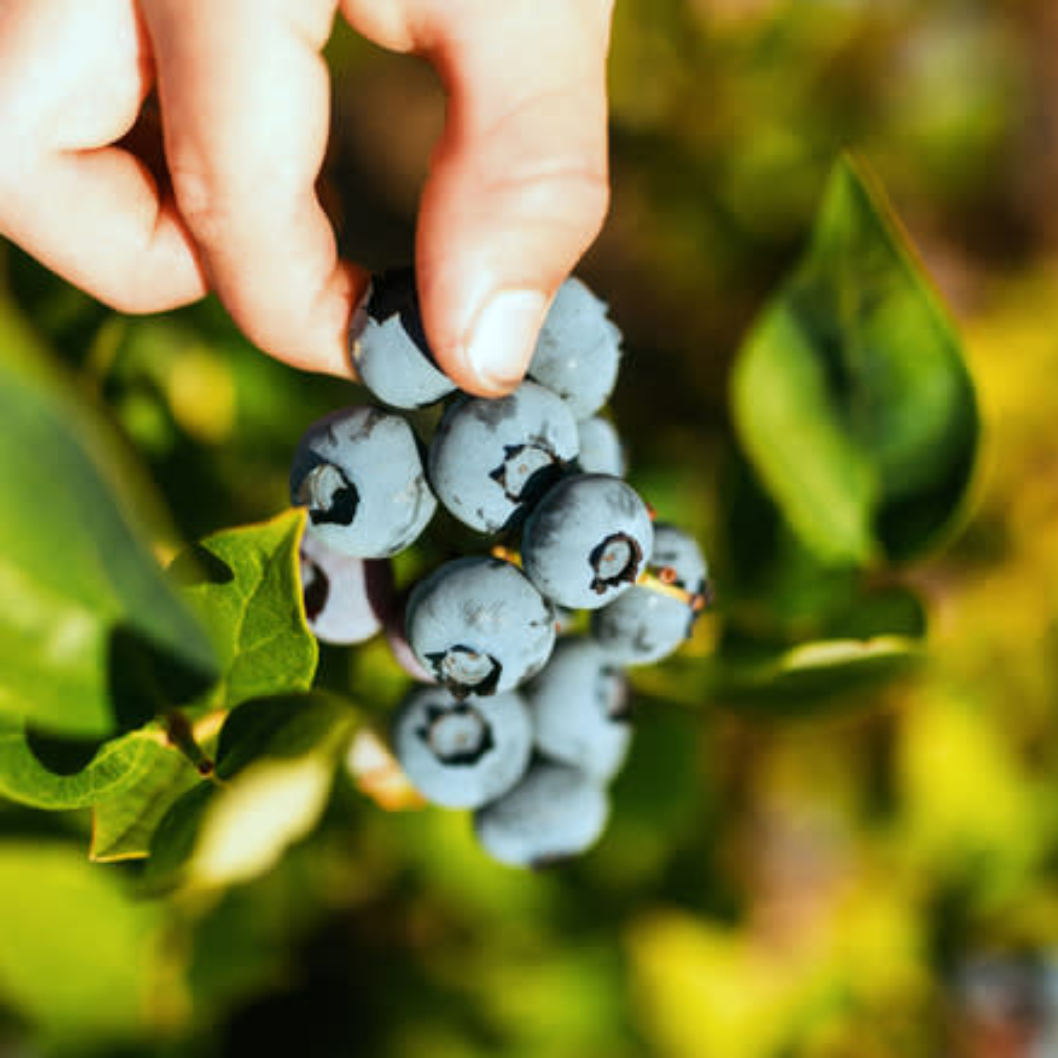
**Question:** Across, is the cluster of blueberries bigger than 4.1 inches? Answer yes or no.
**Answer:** No

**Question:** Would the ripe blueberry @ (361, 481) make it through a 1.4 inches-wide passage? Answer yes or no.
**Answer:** Yes

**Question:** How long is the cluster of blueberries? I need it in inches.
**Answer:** Approximately 2.6 inches

